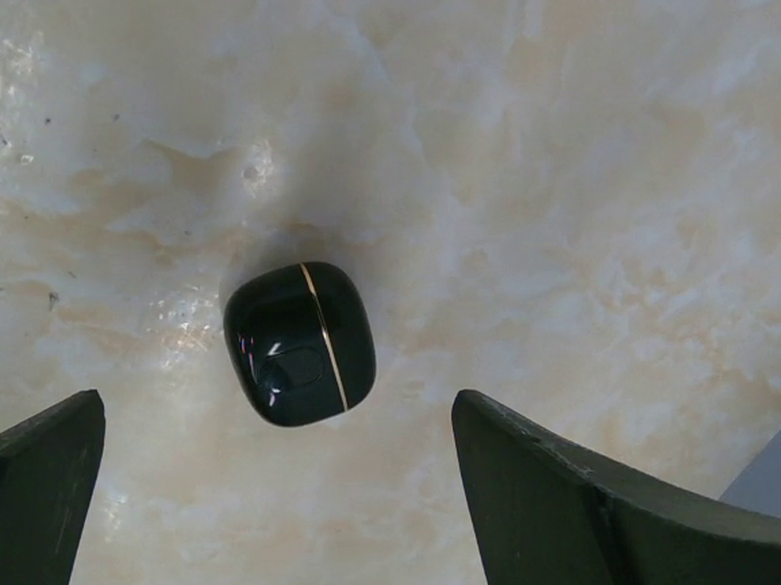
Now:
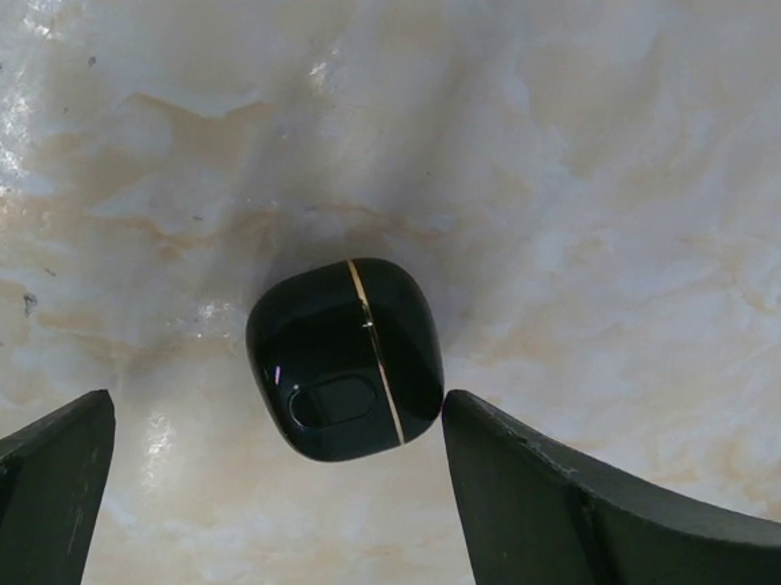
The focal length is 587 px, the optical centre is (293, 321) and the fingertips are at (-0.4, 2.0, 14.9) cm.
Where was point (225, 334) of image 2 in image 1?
[205, 326]
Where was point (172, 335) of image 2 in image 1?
[164, 327]
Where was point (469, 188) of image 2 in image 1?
[387, 212]
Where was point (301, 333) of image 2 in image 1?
[267, 314]
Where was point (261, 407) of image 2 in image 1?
[234, 383]
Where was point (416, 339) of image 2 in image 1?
[353, 320]
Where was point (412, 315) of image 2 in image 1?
[349, 304]
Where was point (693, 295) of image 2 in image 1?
[560, 295]
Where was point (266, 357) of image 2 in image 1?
[240, 334]
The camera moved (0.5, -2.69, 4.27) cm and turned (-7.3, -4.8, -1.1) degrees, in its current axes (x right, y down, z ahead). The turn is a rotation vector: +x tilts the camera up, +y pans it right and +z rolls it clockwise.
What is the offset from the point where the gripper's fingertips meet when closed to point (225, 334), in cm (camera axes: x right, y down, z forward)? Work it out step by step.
Match in image 1: (205, 326)
Lens distortion: small
Corrected for the turn = (205, 326) rotated by (7.3, 4.8, 1.1) degrees = (255, 250)
Shift in y = 250 - 334 = -84 px
Pixels from centre = 250 - 321 = -71 px
Depth = (focal length * move down - pixels from centre * move ahead) / shift = (587 * (-2.69) - (-71) * 4.27) / (-84) = (-1579.03 - (-303.17)) / (-84) = -1275.86 / (-84) = 15.2 cm
Right of the camera = (x - centre x) * depth / focal length = (225 - 293) * 15.2 / 587 = -1.8 cm
Down from the camera = (y - centre y) * depth / focal length = (334 - 321) * 15.2 / 587 = 0.3 cm
From the fingertips = (right, down, depth) - fingertips = (-1.8, 0.3, 15.2) - (-0.4, 2.0, 14.9) = (-1.4, -1.7, 0.3) cm
Between the fingers? no
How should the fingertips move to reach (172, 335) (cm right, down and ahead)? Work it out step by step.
Match in image 1: (164, 327)
Lens distortion: small
Corrected for the turn = (164, 327) rotated by (7.3, 4.8, 1.1) degrees = (215, 250)
Shift in y = 250 - 335 = -85 px
Pixels from centre = 250 - 321 = -71 px
Depth = (focal length * move down - pixels from centre * move ahead) / shift = (587 * (-2.69) - (-71) * 4.27) / (-85) = (-1579.03 - (-303.17)) / (-85) = -1275.86 / (-85) = 15.0 cm
Right of the camera = (x - centre x) * depth / focal length = (172 - 293) * 15.0 / 587 = -3.1 cm
Down from the camera = (y - centre y) * depth / focal length = (335 - 321) * 15.0 / 587 = 0.4 cm
From the fingertips = (right, down, depth) - fingertips = (-3.1, 0.4, 15.0) - (-0.4, 2.0, 14.9) = (-2.7, -1.6, 0.1) cm
Between the fingers? maybe
